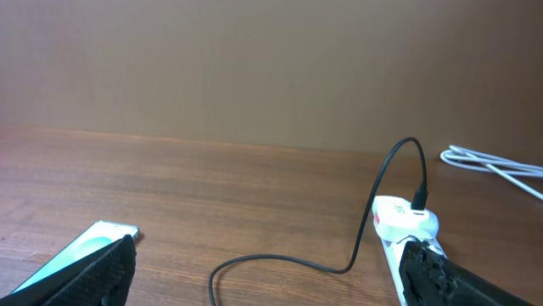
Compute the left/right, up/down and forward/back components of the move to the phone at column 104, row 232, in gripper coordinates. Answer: You'd move 215mm left, 171mm down and 207mm forward.
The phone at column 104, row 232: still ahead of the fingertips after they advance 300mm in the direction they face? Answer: no
